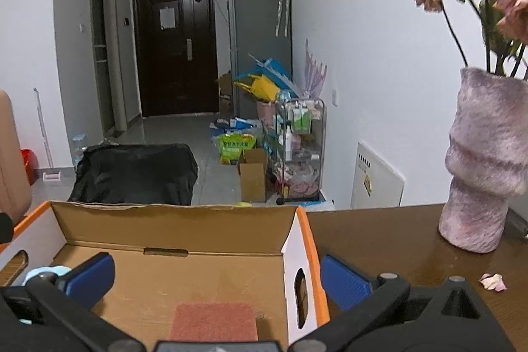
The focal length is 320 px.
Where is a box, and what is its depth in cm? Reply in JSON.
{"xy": [251, 164], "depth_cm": 198.7}
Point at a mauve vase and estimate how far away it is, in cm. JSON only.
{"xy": [490, 155], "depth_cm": 26.9}
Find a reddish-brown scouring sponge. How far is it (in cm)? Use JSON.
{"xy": [204, 322], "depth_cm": 24.4}
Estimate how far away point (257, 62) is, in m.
2.573
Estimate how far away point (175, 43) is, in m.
4.214
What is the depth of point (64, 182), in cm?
261.7
